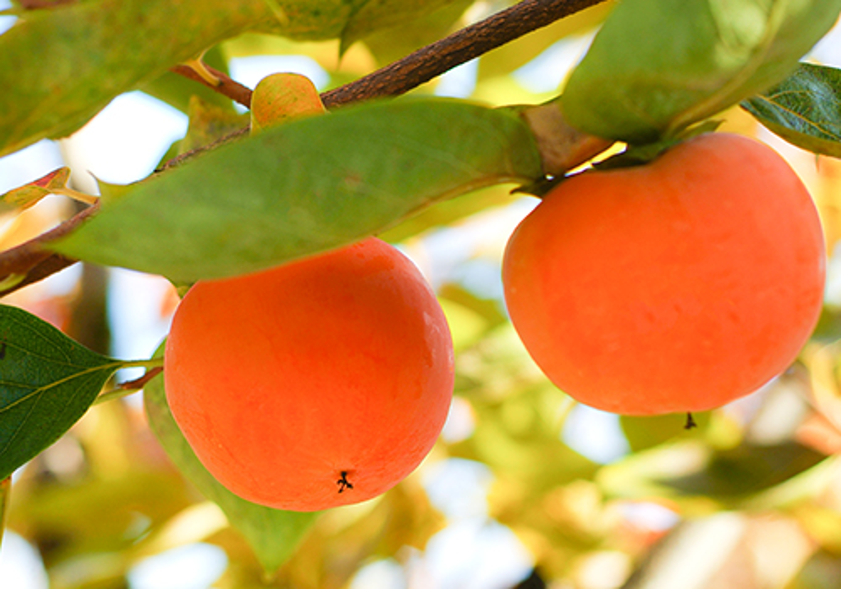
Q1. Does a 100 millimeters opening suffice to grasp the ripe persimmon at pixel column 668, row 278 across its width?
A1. yes

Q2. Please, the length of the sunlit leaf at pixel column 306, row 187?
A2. 99 millimeters

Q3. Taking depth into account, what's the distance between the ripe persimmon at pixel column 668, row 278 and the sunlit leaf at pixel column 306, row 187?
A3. 90 millimeters

